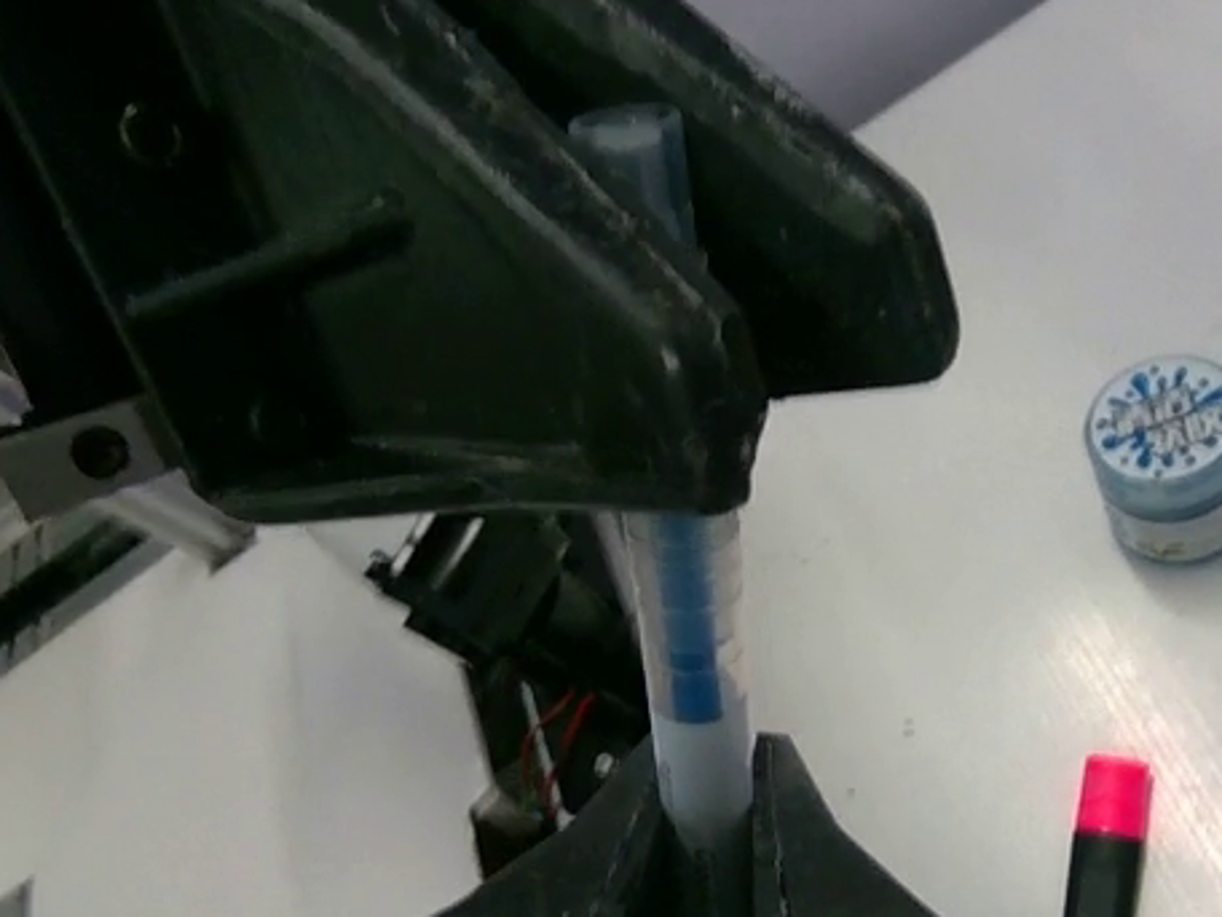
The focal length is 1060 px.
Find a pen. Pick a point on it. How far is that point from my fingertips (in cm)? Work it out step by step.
Where the fingertips would meet: pixel (718, 755), depth: about 14.9 cm
Pen: pixel (1102, 888), depth: about 41.3 cm
Forward = object depth - fingertip depth = 41.3 - 14.9 = 26.4 cm
Right of the fingertips: about 14.1 cm
Down from the fingertips: about 8.7 cm
Straight-line distance = sqrt(forward^2 + right^2 + down^2) = sqrt(26.4^2 + 14.1^2 + 8.7^2) = 31.2 cm
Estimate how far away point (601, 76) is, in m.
0.083
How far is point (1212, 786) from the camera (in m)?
0.426
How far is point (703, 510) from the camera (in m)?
0.077
